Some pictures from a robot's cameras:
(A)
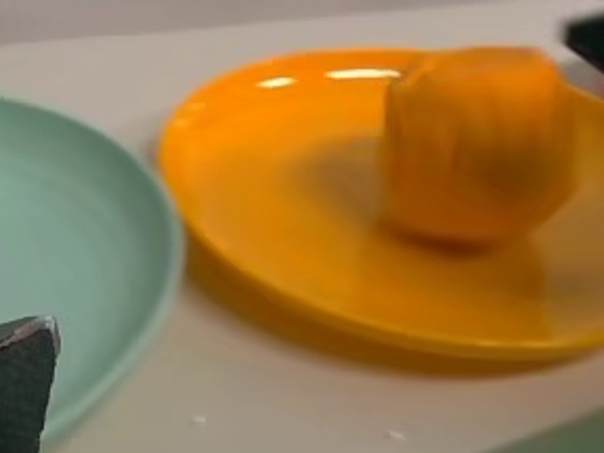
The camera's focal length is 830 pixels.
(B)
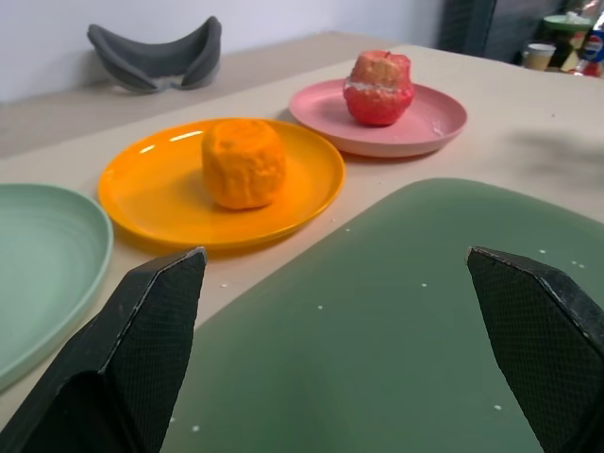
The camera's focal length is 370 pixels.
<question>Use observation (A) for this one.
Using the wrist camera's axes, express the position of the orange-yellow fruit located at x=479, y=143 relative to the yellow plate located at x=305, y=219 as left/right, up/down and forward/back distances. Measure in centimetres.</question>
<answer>right by 5.0 cm, up by 1.9 cm, back by 4.1 cm</answer>
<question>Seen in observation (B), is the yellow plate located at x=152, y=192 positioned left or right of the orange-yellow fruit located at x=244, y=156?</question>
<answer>left</answer>
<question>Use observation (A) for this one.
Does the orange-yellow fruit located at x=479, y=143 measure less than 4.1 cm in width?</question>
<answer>no</answer>
